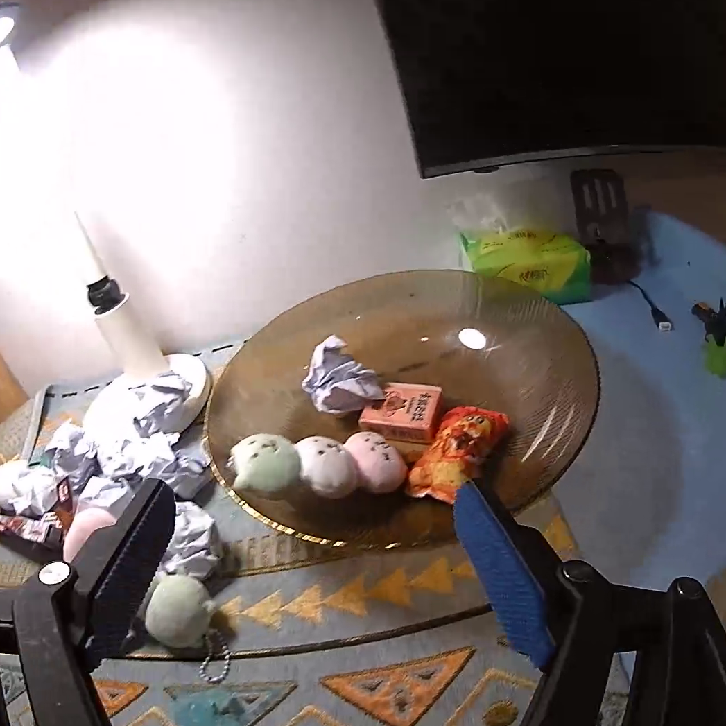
If this image were shown on a transparent display and viewed from its front, is the green tissue pack located at <526, 261> to the left or right of the three-ball plush? Answer: right
In image pixel coordinates, with x growing rightward, does the orange snack pack located at <457, 450> have a larger x value than the paper ball? Answer: yes
If the image were flipped top-to-bottom, would the green tissue pack located at <526, 261> lie to the right or left of the paper ball? Answer: right
To push the three-ball plush closer to the orange snack pack located at <457, 450>, which way in the camera image should the gripper shove it, left or right? Answer: right
A robot reported the three-ball plush as the less distant object compared with the green tissue pack located at <526, 261>. Was that report accurate? Answer: yes
